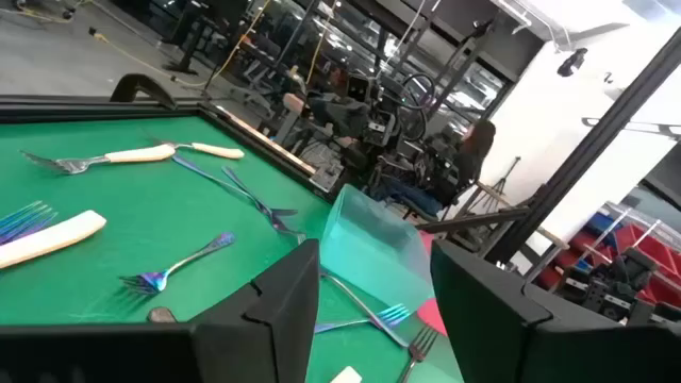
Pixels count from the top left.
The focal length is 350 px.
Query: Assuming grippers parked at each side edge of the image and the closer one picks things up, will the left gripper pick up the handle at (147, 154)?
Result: Yes.
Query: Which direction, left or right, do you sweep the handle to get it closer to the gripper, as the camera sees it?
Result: Right.
